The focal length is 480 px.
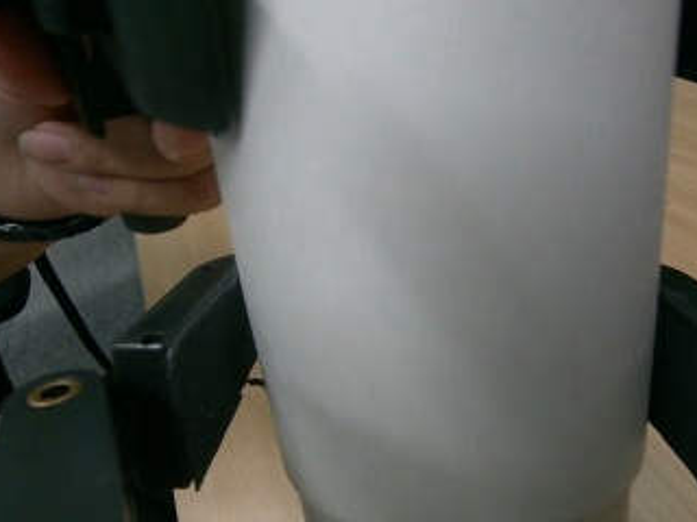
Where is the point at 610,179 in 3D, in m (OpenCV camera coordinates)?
(0.030, -0.009, 0.053)

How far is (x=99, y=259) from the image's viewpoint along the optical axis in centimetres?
158.7

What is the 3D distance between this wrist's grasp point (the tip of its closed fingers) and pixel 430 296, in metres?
0.06

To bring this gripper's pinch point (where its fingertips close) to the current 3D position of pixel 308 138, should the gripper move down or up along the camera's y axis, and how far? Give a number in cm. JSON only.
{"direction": "up", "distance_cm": 2.0}

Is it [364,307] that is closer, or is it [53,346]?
[364,307]

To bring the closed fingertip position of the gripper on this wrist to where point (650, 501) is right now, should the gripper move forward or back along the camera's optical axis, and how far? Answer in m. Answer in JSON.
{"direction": "forward", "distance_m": 0.107}

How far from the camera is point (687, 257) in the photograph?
0.32m

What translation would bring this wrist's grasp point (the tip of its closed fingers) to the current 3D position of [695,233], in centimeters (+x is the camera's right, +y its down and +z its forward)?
(24.3, -2.7, 22.2)

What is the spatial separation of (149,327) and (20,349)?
1.62m

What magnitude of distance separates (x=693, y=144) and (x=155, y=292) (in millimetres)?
503

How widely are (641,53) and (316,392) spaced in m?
0.06

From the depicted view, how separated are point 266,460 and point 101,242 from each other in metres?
1.60

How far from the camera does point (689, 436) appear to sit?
7.0 centimetres

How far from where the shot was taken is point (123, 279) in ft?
4.85

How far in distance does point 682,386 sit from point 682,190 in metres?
0.38

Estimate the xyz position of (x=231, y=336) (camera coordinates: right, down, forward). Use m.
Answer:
(-0.019, 0.013, 0.082)

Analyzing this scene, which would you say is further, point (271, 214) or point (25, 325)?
point (25, 325)

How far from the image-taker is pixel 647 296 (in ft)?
0.20

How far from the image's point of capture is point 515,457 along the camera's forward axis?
2.42 inches

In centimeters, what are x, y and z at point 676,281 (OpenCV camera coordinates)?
(5.5, 0.3, 7.5)

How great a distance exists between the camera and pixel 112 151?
152 millimetres

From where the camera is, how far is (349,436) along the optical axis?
0.07 m

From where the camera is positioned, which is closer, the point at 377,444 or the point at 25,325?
the point at 377,444

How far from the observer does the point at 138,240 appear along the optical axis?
493 millimetres

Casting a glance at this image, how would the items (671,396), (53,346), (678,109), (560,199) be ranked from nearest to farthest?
(560,199) → (671,396) → (678,109) → (53,346)

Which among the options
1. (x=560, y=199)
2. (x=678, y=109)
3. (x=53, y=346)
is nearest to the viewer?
(x=560, y=199)

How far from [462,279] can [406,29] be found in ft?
0.09
